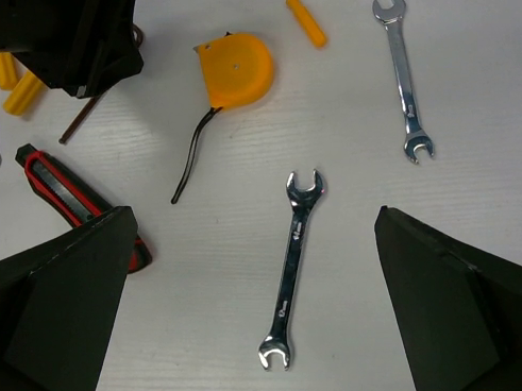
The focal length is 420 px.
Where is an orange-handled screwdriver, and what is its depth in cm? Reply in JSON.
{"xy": [291, 0], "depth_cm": 33.9}
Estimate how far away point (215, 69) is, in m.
0.331
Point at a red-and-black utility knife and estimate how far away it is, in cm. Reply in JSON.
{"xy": [65, 198], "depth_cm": 34.8}
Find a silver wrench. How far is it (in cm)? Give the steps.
Location: (293, 270)
Endpoints: (277, 353), (304, 189)
Apparent size = √((304 - 277)² + (353 - 189)²) = 166 px
Physical size ≈ 12.1 cm
Depth = focal length · physical size / apparent size = 420 · 12.1 / 166 = 30.6 cm
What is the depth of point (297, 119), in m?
0.330
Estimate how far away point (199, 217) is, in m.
0.335
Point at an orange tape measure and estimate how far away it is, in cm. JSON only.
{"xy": [234, 69], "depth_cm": 32.7}
